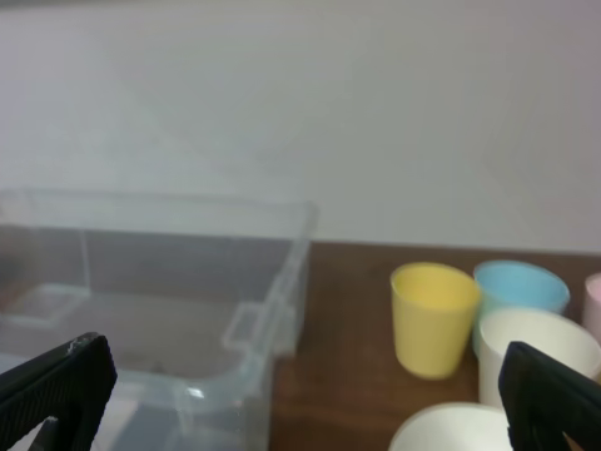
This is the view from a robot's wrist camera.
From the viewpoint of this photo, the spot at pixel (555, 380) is 7.6 centimeters away.
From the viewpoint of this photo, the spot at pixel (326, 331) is 43.4 centimeters away.
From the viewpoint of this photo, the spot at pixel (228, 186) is 61.4 centimeters away.
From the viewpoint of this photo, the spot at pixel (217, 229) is 42.3 centimeters away.
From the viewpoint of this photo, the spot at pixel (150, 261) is 45.7 centimeters away.
